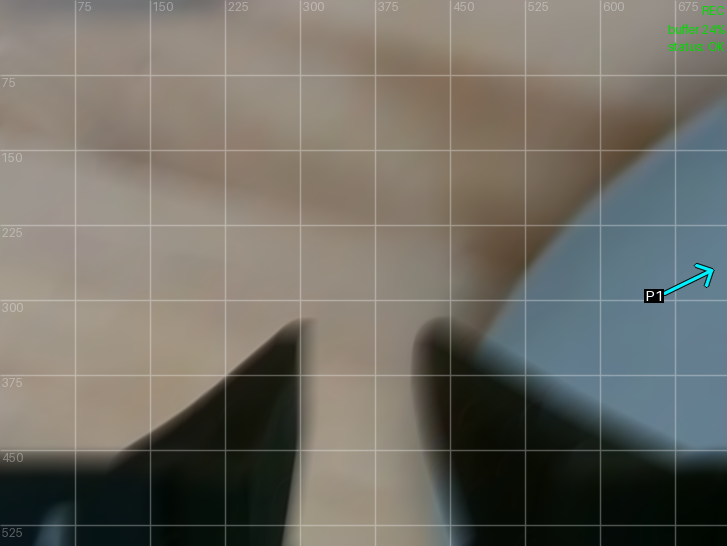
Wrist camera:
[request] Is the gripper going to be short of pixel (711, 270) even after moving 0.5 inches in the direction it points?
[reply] yes
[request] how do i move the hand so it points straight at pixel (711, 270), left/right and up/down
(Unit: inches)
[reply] right by 3; up by 0
